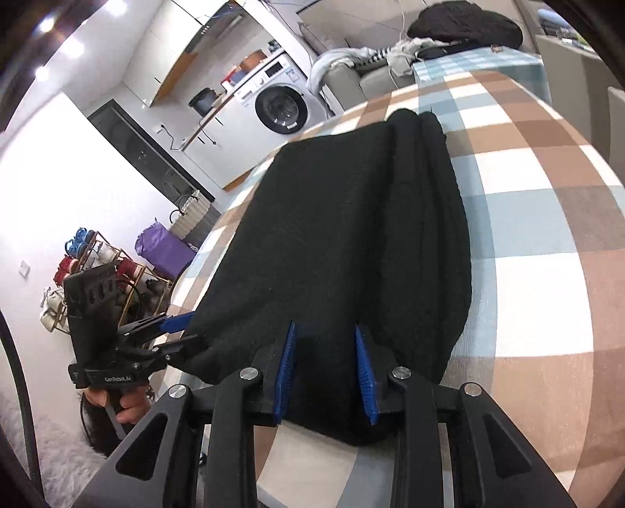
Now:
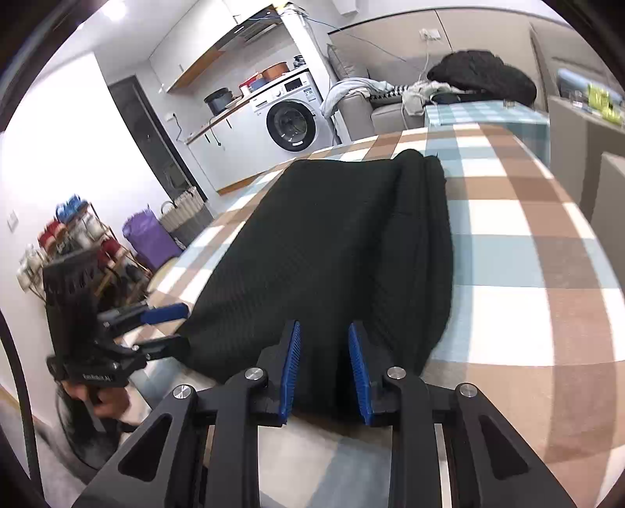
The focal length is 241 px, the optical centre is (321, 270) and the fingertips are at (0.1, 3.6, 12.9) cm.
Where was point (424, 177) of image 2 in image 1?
[420, 137]
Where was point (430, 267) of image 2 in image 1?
[442, 244]
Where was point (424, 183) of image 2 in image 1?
[422, 143]
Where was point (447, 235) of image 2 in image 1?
[457, 199]
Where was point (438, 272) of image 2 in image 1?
[450, 247]
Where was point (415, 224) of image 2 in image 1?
[417, 191]
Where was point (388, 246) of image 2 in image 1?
[392, 223]
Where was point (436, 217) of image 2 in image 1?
[440, 179]
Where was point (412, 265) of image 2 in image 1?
[420, 245]
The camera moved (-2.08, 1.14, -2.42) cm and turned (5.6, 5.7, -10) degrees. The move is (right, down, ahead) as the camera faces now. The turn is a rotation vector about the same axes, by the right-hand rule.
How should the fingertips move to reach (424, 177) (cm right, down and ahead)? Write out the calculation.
In image 1: (420, 137)
Lens distortion: too large to triangulate
Estimated depth: about 24.9 cm
Right of the camera: about 12.1 cm
Down from the camera: about -10.9 cm
Offset = (right, down, depth) - fingertips = (12.1, -10.9, 24.9) - (0.1, 3.6, 12.9) = (12.0, -14.5, 12.0) cm
Between the fingers? no
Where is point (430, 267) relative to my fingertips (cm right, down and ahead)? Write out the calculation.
In image 1: (442, 244)
Lens distortion: small
Without the rotation = (442, 244) rotated by (-5.6, -5.7, 10) degrees = (414, 287)
Shift in y = 287 - 267 = 20 px
Pixels from centre = 287 - 270 = 17 px
Depth = (focal length * move down - pixels from centre * move ahead) / shift = (241 * 1.14 - 17 * (-2.42)) / 20 = (274.74 - (-41.14)) / 20 = 315.88 / 20 = 15.8 cm
Right of the camera: about 7.7 cm
Down from the camera: about -0.2 cm
Offset = (right, down, depth) - fingertips = (7.7, -0.2, 15.8) - (0.1, 3.6, 12.9) = (7.6, -3.8, 2.9) cm
Between the fingers? no
